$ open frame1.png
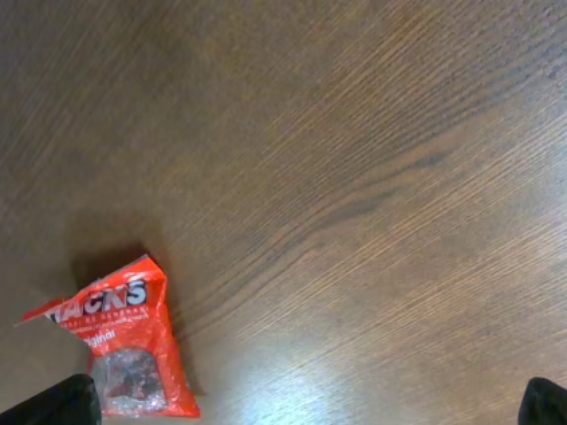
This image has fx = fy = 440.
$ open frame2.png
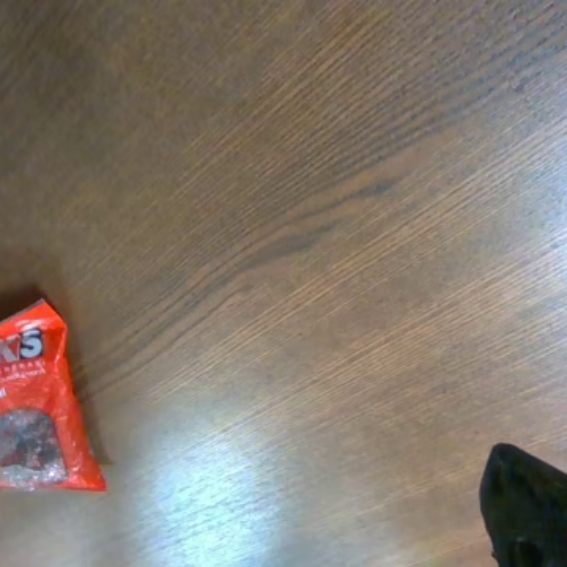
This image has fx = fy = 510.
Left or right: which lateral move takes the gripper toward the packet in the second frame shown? Left
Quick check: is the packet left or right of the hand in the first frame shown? Left
